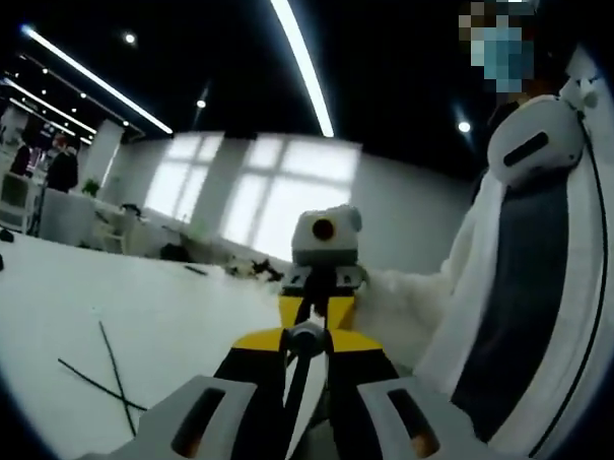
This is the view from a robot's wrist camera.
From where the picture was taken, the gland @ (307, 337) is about 108 millimeters away.
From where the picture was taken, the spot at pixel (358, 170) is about 2517 millimeters away.
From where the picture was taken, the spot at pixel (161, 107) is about 2778 millimeters away.
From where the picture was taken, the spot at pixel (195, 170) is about 3042 millimeters away.
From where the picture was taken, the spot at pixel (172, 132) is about 3197 millimeters away.
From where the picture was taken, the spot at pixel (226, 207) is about 2806 millimeters away.
